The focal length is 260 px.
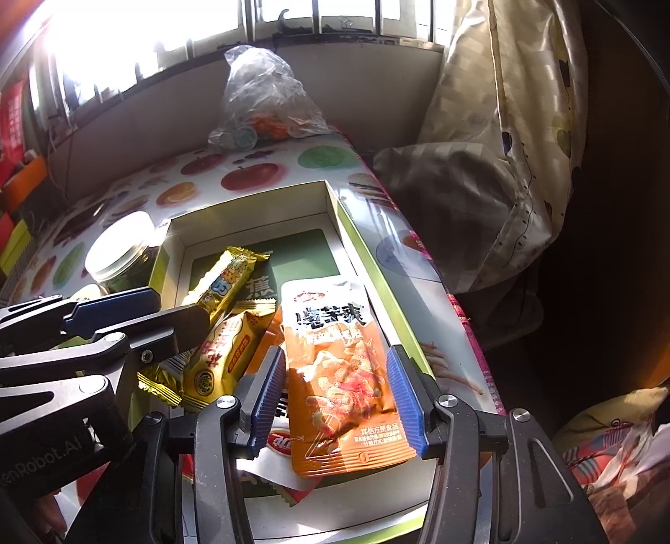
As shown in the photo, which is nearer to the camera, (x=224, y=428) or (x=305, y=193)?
(x=224, y=428)

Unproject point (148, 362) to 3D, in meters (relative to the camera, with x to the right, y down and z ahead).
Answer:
(-0.064, 0.027, 0.070)

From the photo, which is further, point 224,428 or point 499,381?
point 499,381

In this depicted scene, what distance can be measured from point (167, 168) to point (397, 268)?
1.604 feet

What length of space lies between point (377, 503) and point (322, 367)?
0.253 ft

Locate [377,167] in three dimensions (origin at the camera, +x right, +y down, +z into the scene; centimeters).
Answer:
(9.9, -26.9, 54.0)

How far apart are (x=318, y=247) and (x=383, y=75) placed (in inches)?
20.30

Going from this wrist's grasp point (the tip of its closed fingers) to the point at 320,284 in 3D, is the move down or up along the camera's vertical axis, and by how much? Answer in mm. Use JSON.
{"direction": "up", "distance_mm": 37}

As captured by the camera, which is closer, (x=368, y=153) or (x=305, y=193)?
(x=305, y=193)

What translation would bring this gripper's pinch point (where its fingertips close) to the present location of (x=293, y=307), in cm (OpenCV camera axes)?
(-2.5, -2.3, 2.3)

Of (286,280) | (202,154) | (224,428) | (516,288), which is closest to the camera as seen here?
(224,428)

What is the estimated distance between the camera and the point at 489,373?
135 millimetres

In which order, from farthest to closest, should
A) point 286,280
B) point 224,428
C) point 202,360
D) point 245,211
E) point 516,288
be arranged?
point 516,288 → point 245,211 → point 286,280 → point 202,360 → point 224,428

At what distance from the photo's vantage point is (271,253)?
0.668ft

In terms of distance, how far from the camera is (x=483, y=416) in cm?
6.9

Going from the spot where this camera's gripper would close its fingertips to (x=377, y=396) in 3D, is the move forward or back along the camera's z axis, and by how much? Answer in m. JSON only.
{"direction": "back", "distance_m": 0.020}

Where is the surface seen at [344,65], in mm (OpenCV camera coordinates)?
(23, -477, 411)

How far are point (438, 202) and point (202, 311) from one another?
1.552 ft

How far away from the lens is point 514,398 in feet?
1.61

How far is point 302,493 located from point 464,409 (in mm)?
80

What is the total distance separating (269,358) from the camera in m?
0.10

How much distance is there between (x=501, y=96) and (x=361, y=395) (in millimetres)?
503

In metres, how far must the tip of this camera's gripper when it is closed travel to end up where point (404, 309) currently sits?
0.06

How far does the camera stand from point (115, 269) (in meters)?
0.13

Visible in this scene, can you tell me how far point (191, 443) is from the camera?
0.06 metres

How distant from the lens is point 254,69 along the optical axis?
291 mm

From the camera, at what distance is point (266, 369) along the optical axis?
95mm
